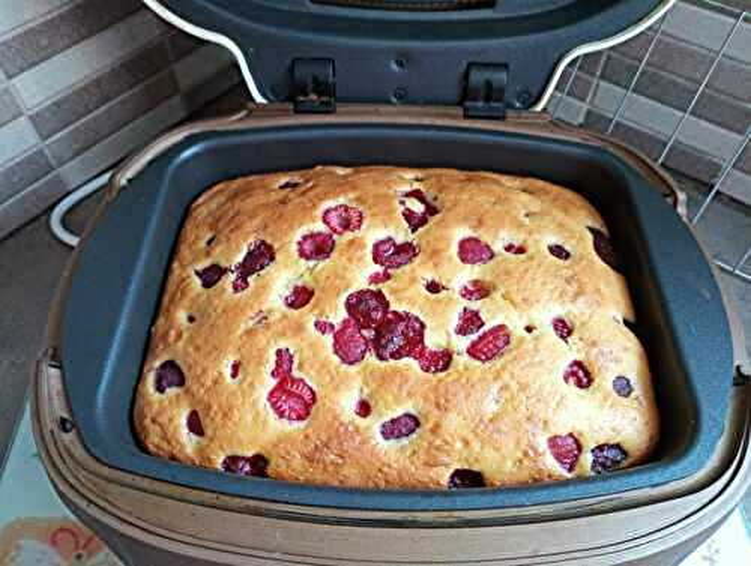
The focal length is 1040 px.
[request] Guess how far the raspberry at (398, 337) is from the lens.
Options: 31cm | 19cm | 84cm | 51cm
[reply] 51cm
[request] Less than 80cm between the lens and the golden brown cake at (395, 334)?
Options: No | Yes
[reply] Yes
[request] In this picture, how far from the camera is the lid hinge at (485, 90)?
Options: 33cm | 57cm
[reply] 57cm
